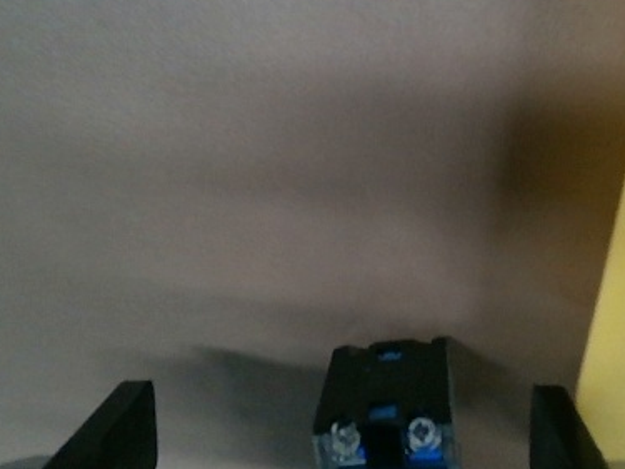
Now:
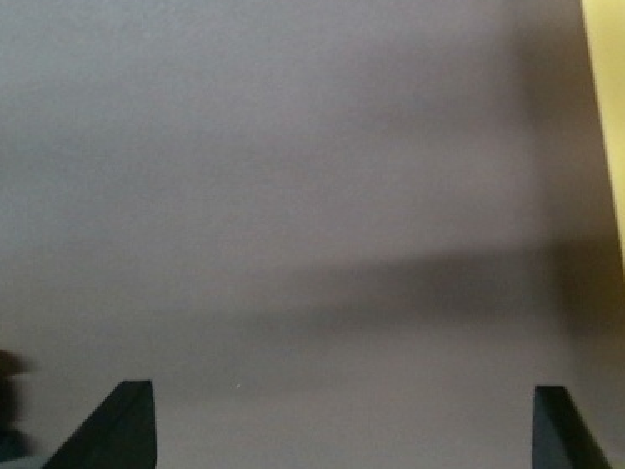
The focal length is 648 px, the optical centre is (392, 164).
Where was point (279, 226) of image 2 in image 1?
out of view
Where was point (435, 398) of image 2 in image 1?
[265, 257]
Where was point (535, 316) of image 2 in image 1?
[458, 173]
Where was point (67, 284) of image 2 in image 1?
out of view
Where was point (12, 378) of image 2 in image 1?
out of view
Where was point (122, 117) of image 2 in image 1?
out of view
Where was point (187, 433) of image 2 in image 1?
out of view
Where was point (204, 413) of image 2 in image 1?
out of view
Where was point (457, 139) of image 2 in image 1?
out of view
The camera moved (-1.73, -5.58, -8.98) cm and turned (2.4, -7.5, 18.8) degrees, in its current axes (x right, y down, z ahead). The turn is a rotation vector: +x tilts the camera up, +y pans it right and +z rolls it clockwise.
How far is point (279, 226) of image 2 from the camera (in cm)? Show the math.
Same point in image 1: out of view, so can't triangulate
Depth by eye ~ 23.8 cm
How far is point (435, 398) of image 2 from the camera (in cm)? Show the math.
Same point in image 1: (265, 257)
Lens distortion: small
Corrected for the turn = (265, 257) rotated by (-2.4, 7.5, -18.8) degrees = (390, 305)
Disparity in y = 305 - 398 = -93 px
Pixels from centre = 305 - 164 = 141 px
Depth = (focal length * move down - pixels from centre * move ahead) / disparity = (648 * (-5.58) - 141 * (-8.98)) / (-93) = (-3615.84 - (-1266.18)) / (-93) = -2349.66 / (-93) = 25.3 cm
